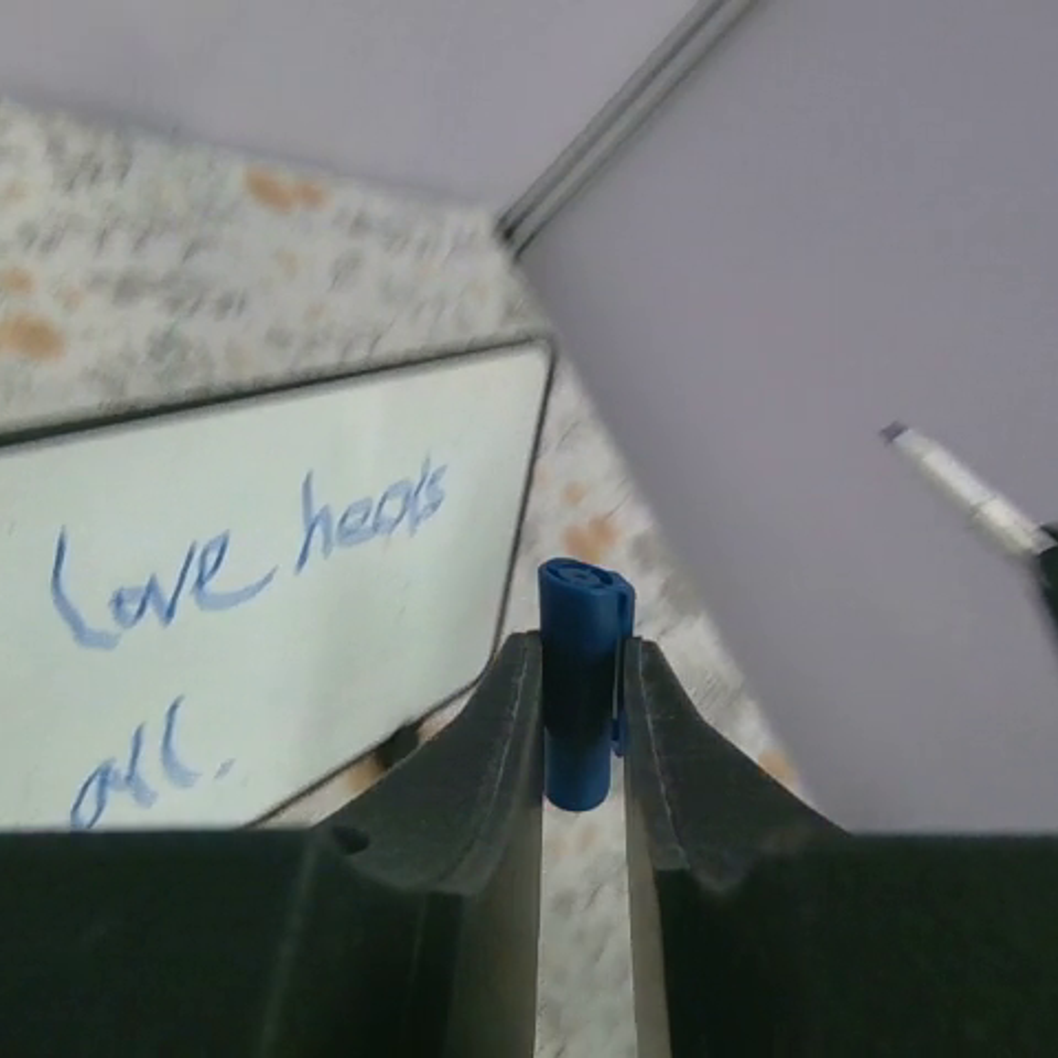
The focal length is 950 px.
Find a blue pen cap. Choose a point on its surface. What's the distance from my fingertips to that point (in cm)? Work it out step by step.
Where the fingertips would meet: at (590, 658), depth ~ 14.9 cm
Blue pen cap: at (583, 651), depth ~ 14.1 cm
Forward = object depth - fingertip depth = 14.1 - 14.9 = -0.8 cm
Right of the fingertips ~ -0.1 cm
Down from the fingertips ~ -0.2 cm
Total distance = sqrt(forward**2 + right**2 + down**2) = sqrt((-0.8)**2 + (-0.1)**2 + (-0.2)**2) = 0.8 cm
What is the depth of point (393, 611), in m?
0.447
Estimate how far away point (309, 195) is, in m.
0.732
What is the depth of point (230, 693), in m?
0.375
